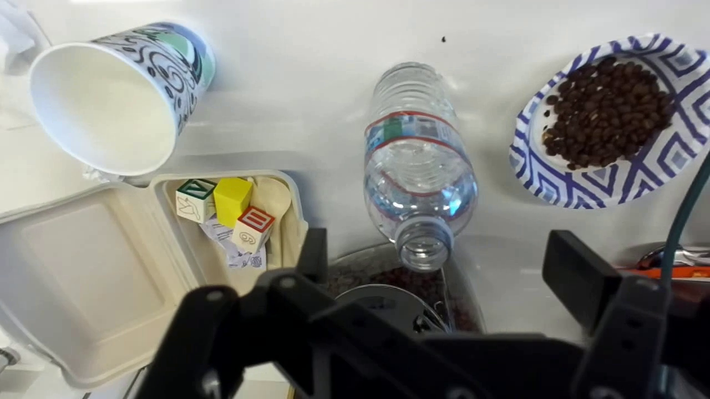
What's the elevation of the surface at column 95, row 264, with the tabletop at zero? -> Roughly 42mm.
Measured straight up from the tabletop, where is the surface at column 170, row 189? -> Roughly 22mm.
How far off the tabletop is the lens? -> Roughly 331mm.
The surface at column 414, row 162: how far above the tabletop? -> Roughly 145mm.
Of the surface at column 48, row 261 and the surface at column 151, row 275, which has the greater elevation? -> The surface at column 48, row 261.
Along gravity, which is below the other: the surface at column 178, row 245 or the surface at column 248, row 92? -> The surface at column 248, row 92.
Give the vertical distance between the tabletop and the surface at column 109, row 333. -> Roughly 60mm.
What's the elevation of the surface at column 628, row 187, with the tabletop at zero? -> Roughly 33mm.
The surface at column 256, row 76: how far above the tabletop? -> Roughly 0mm.
